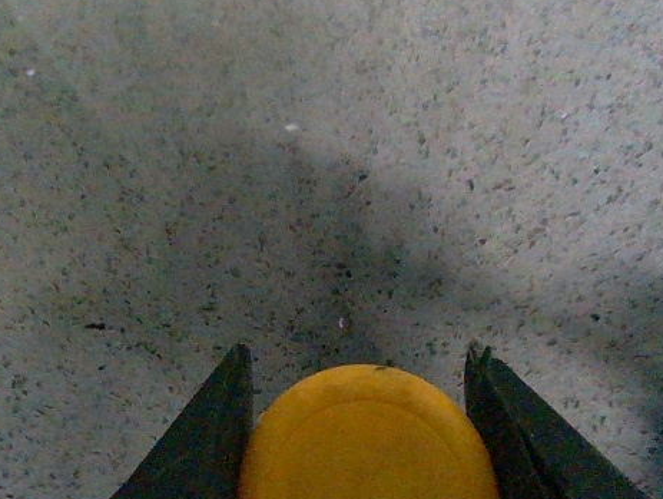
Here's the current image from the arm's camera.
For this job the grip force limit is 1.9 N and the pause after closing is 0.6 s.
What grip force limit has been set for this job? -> The grip force limit is 1.9 N.
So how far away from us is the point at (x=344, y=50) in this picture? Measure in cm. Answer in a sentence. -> The z-distance from the camera to the point at (x=344, y=50) is 21.0 cm.
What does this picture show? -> It shows a rounded orange object at the bottom edge, between two dark gripper fingers, with a speckled grey surface filling the rest of the view.
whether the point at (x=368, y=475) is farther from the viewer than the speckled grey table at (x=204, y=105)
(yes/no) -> no
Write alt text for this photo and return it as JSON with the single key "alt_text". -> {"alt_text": "A rounded orange object between two dark gripper fingers above a speckled grey surface"}
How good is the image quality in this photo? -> The photo is dim and grainy, with soft detail.
